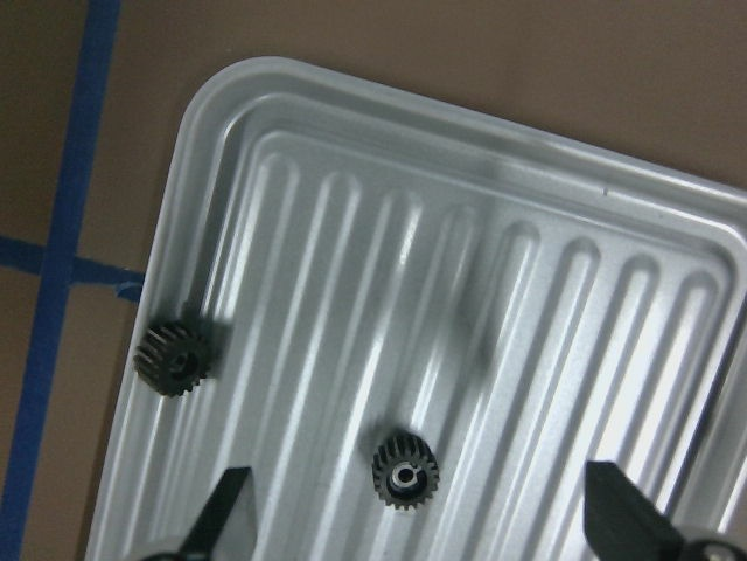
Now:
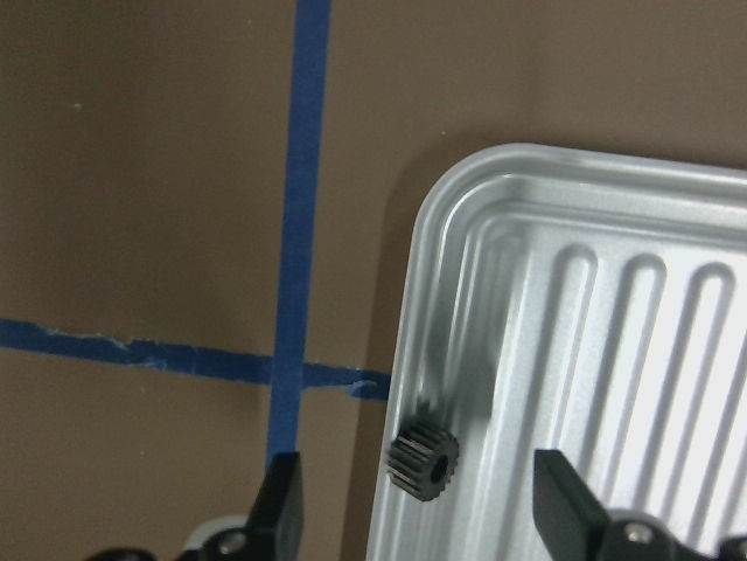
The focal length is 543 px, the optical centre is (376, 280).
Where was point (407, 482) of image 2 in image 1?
[149, 374]
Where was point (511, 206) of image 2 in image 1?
[286, 124]
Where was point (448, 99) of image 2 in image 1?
[236, 20]
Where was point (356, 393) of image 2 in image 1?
[124, 293]
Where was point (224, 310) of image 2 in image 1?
[2, 194]
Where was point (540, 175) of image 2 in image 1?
[308, 96]
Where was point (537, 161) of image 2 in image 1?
[301, 81]
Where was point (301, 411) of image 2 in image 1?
[68, 306]
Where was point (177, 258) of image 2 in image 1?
out of view
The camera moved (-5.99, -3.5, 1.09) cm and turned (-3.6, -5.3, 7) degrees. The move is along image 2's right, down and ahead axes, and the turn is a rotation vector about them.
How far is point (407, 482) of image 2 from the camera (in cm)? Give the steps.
Match in image 1: (149, 374)
Lens distortion: small
With the camera's turn undone = (149, 374) rotated by (3.6, 5.3, -7) degrees = (218, 360)
Shift in x = 218 - 407 = -189 px
Pixels from centre = 218 - 376 = -158 px
Depth = (focal length · move right - pixels from centre · move ahead) / shift = (543 · (-5.99) - (-158) · 1.09) / (-189) = (-3252.57 - (-172.22)) / (-189) = -3080.35 / (-189) = 16.3 cm
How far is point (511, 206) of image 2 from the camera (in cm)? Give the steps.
Match in image 1: (286, 124)
Lens distortion: small
With the camera's turn undone = (286, 124) rotated by (3.6, 5.3, -7) degrees = (315, 98)
Shift in x = 315 - 511 = -196 px
Pixels from centre = 315 - 376 = -61 px
Depth = (focal length · move right - pixels from centre · move ahead) / shift = (543 · (-5.99) - (-61) · 1.09) / (-196) = (-3252.57 - (-66.49)) / (-196) = -3186.08 / (-196) = 16.3 cm
